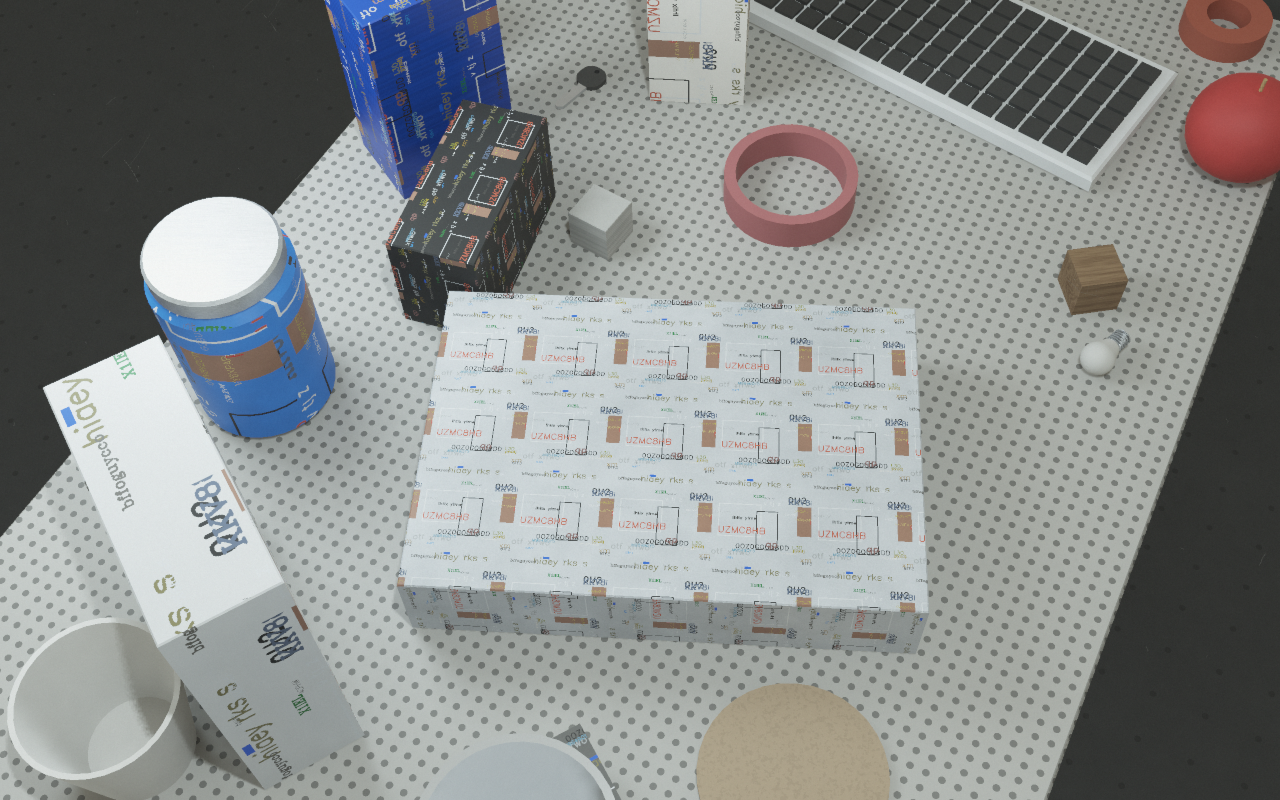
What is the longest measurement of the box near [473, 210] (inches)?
6.0 inches.

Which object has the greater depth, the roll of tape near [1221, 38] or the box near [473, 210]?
The roll of tape.

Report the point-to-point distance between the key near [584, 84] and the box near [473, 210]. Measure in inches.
8.3 inches.

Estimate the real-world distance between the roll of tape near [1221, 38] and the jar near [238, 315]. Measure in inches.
28.7 inches.

